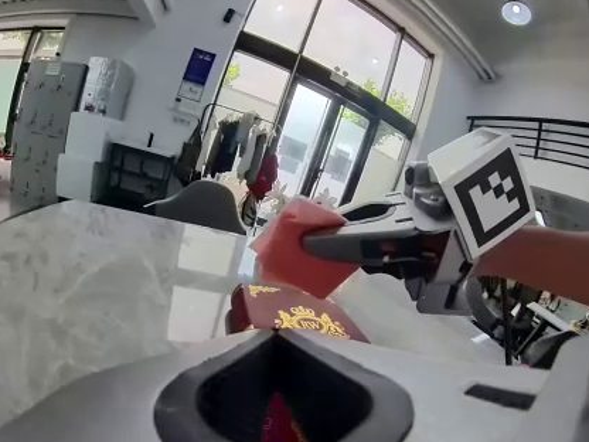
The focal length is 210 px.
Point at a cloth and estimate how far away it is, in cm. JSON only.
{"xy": [298, 250], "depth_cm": 21.3}
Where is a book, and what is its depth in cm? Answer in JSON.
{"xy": [298, 322], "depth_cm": 25.1}
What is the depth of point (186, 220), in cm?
104.1
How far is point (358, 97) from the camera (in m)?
3.156
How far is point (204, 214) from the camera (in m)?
1.084
